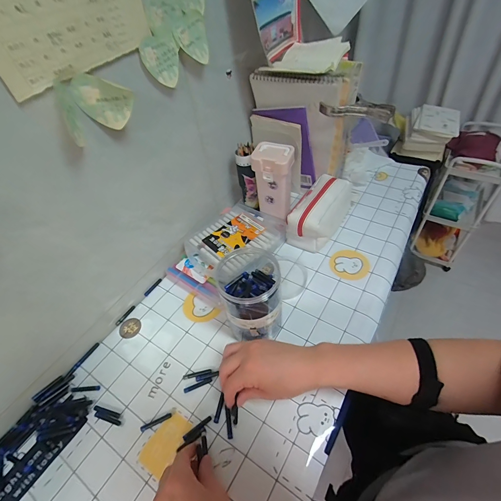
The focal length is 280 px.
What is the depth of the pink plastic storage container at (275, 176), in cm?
63.9
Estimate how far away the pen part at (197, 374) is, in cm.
46.7
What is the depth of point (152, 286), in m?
0.588
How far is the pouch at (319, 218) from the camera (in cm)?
64.7
